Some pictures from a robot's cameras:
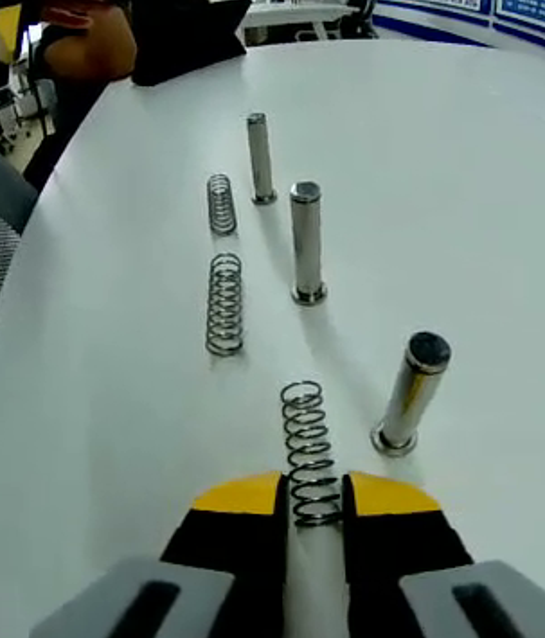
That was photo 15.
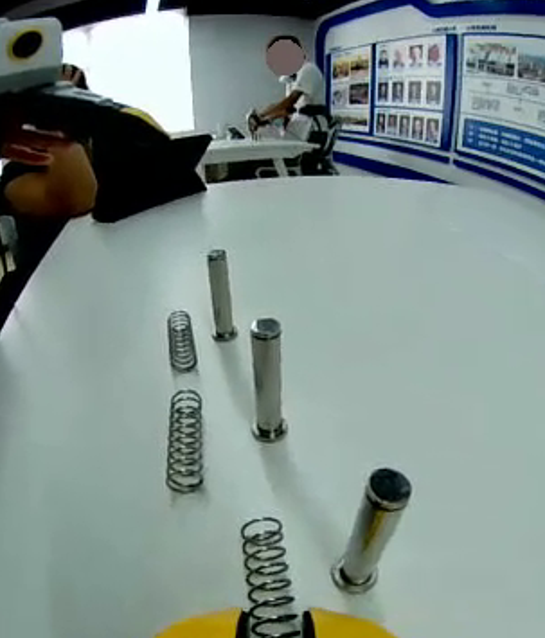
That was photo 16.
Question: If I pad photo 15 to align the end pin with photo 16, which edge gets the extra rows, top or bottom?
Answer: top

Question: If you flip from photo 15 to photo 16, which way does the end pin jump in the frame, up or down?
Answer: down

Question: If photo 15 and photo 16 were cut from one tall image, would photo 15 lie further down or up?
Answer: down

